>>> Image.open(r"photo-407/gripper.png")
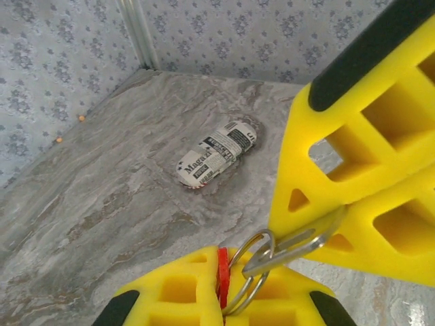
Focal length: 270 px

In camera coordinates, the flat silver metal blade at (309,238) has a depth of 2.2 in.
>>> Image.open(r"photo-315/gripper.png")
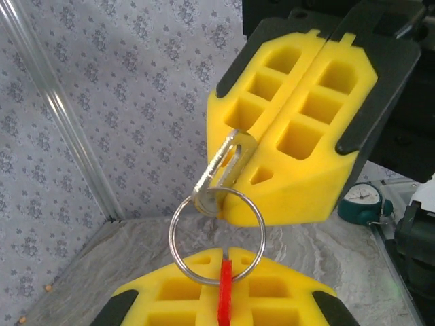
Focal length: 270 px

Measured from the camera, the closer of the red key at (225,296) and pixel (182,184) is the red key at (225,296).
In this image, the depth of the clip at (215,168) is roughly 2.6 in.
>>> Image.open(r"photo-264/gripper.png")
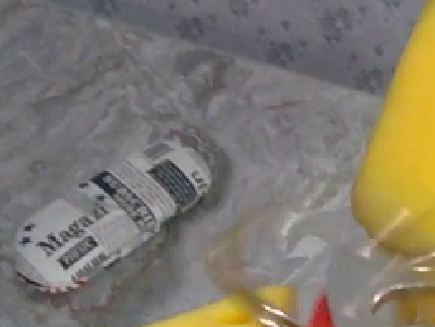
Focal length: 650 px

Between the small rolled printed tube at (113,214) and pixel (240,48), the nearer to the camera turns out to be the small rolled printed tube at (113,214).
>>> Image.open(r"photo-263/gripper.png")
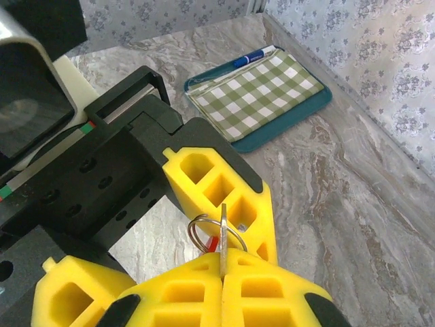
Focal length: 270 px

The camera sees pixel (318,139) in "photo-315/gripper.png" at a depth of 3.0 in.
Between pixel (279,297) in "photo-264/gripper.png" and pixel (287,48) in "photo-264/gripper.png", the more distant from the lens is pixel (287,48) in "photo-264/gripper.png".
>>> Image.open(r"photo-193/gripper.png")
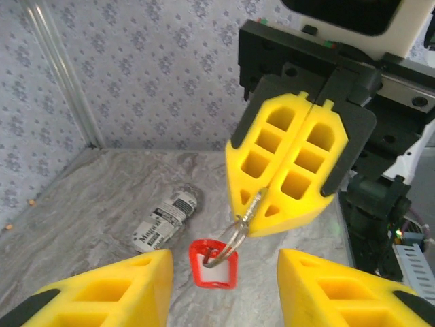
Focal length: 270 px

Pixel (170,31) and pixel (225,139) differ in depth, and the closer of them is pixel (170,31).
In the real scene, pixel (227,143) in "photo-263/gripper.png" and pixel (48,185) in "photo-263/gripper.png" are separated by 2.6 in, point to point.
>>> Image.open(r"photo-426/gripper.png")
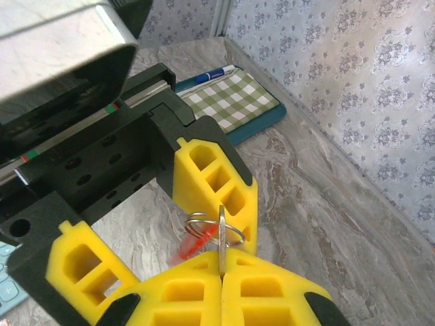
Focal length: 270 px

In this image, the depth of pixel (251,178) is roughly 5.0 in.
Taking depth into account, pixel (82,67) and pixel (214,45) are 32.4 in apart.
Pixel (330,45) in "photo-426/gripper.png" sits 24.3 in from the camera.
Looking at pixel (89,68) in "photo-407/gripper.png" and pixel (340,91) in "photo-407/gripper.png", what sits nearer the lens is pixel (340,91) in "photo-407/gripper.png".
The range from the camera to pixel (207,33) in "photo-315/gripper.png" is 23.5 in.
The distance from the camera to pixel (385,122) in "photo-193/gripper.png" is 5.3 in.
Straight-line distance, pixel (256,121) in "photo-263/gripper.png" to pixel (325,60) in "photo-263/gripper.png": 12.2 in.
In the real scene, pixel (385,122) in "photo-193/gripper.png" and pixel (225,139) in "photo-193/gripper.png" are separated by 27.2 in, point to point.
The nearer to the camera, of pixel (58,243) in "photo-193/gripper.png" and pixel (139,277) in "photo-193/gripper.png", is pixel (139,277) in "photo-193/gripper.png".
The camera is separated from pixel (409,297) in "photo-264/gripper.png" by 3.0 in.
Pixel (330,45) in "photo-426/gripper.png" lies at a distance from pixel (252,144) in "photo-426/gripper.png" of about 11.7 in.
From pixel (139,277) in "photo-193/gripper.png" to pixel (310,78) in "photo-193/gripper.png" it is 4.1 in.
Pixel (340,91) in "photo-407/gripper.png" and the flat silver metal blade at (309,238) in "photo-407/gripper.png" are 1.2 in apart.
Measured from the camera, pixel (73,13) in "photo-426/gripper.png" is 2.0 in away.
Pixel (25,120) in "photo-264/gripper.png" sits 24.4 in from the camera.
